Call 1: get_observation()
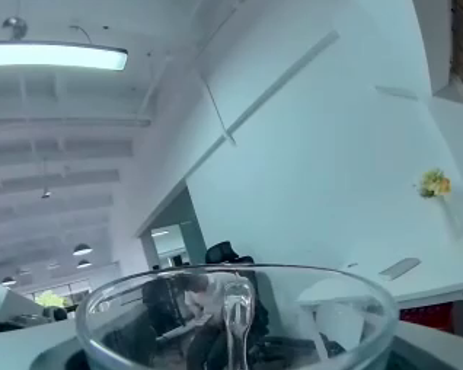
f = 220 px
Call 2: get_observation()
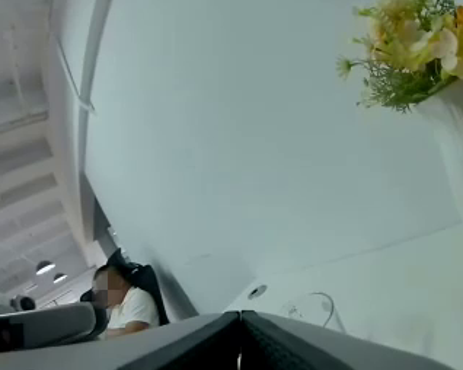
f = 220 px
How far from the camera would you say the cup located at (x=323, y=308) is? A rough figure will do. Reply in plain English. The cup located at (x=323, y=308) has a depth from the camera of 0.2 m.
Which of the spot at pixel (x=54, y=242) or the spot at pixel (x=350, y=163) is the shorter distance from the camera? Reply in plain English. For the spot at pixel (x=54, y=242) versus the spot at pixel (x=350, y=163), closer to the camera is the spot at pixel (x=350, y=163).
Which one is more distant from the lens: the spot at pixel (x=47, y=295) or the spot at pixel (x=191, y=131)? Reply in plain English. Of the spot at pixel (x=47, y=295) and the spot at pixel (x=191, y=131), the more remote from the camera is the spot at pixel (x=47, y=295).
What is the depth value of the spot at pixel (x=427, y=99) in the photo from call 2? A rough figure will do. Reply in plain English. Seen from the camera, the spot at pixel (x=427, y=99) in the photo from call 2 lies at a depth of 0.2 m.
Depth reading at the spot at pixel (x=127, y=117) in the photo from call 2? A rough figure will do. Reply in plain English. From the lens, the spot at pixel (x=127, y=117) in the photo from call 2 is about 1.0 m away.
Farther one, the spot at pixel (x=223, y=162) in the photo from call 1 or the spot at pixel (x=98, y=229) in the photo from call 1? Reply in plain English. Of the spot at pixel (x=223, y=162) in the photo from call 1 and the spot at pixel (x=98, y=229) in the photo from call 1, the one farther from the camera is the spot at pixel (x=98, y=229) in the photo from call 1.
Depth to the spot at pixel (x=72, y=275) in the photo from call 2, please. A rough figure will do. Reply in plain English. The spot at pixel (x=72, y=275) in the photo from call 2 sits 4.6 m from the camera.
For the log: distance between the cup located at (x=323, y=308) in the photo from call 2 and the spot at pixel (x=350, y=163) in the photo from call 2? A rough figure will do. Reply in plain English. The straight-line distance between the cup located at (x=323, y=308) in the photo from call 2 and the spot at pixel (x=350, y=163) in the photo from call 2 is 0.3 m.
